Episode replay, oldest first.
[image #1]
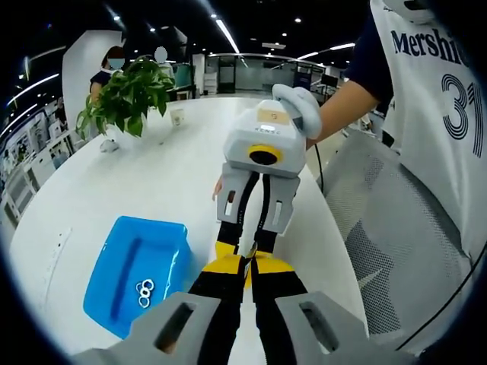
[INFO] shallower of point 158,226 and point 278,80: Point 158,226.
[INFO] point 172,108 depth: 1.086 metres.
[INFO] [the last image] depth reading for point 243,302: 0.158 metres.
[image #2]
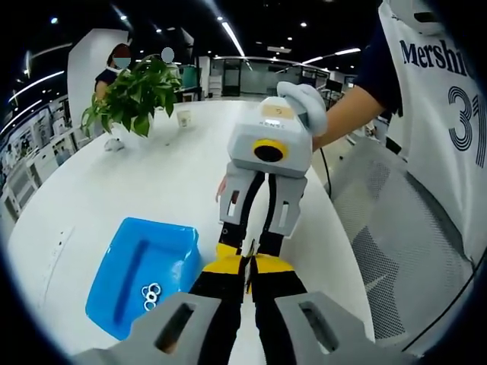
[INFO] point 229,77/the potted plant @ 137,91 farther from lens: Point 229,77.
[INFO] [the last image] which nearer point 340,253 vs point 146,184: Point 340,253.
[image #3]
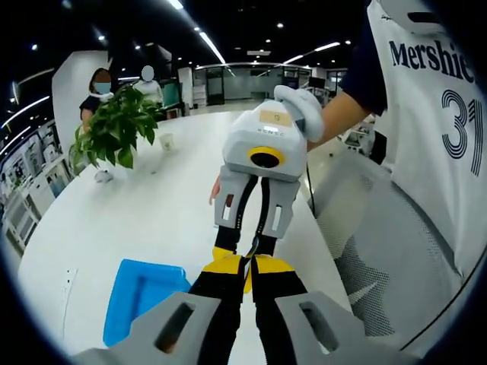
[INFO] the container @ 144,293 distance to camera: 0.183 metres.
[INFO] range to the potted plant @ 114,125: 0.327 metres.
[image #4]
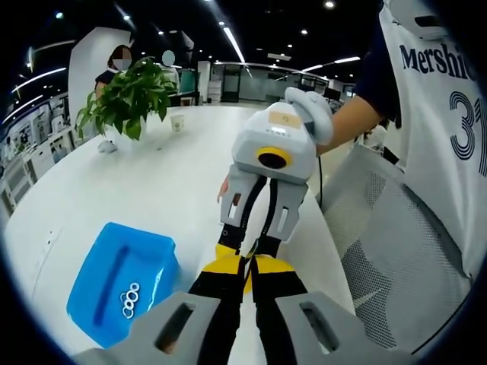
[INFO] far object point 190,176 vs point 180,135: Point 180,135.
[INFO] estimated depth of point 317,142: 0.136 metres.
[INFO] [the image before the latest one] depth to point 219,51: 3.860 metres.
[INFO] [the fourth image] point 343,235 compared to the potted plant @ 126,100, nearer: Point 343,235.
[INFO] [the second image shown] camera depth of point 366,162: 0.268 metres.
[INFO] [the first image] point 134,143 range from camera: 0.517 metres.
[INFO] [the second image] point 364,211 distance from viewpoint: 0.249 metres.
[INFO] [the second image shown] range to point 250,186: 0.167 metres.
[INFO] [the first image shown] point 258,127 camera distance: 0.115 metres.
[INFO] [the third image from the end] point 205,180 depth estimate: 0.363 metres.
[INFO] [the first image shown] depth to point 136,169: 0.383 metres.
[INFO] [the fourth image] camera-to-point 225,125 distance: 0.810 metres.
